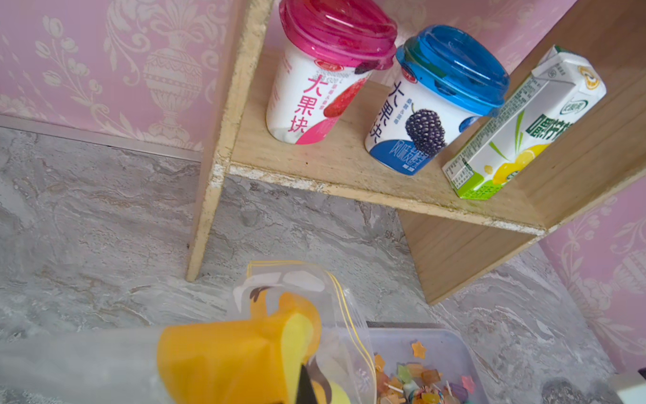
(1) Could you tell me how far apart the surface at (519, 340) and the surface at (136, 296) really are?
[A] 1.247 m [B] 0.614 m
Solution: [B]
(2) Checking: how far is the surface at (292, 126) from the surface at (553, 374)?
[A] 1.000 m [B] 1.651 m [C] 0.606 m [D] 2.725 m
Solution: [C]
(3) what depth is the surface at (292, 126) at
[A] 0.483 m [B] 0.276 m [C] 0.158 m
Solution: [B]
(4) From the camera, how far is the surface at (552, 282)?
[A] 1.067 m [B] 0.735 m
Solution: [B]
